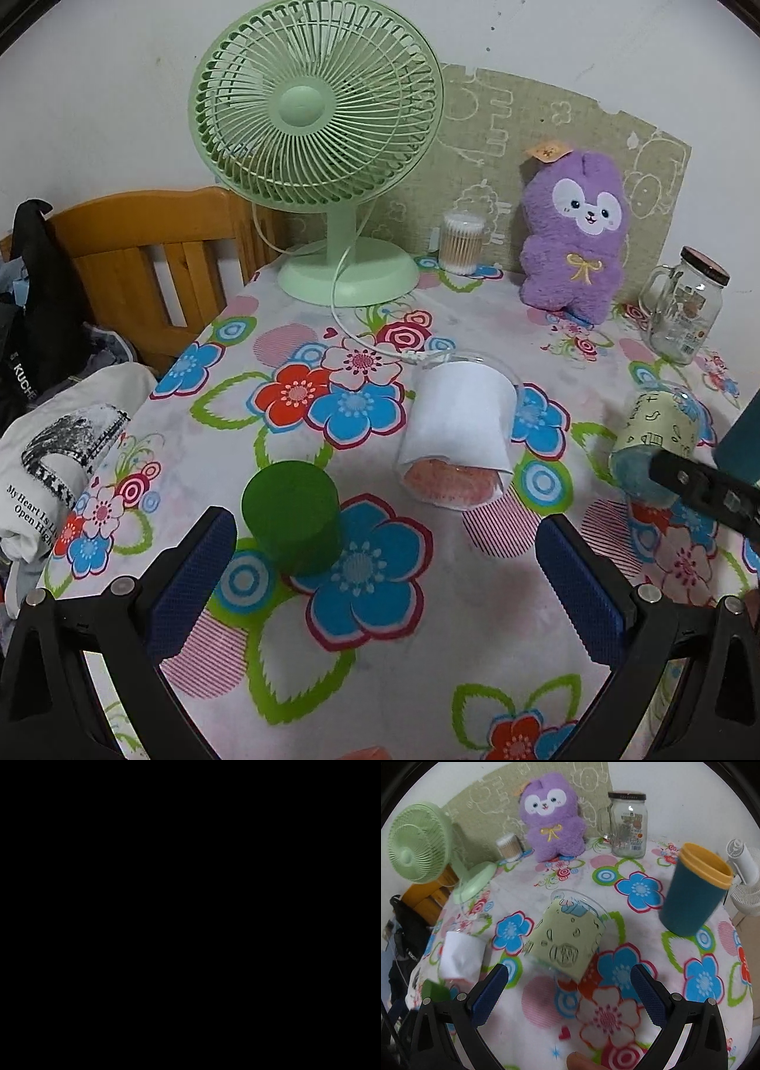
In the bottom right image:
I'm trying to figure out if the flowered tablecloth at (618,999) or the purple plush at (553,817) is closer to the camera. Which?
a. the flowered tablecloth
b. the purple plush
a.
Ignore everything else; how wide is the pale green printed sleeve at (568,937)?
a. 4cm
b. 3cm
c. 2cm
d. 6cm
d.
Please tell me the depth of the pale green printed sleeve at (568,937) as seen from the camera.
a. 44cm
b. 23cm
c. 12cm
c.
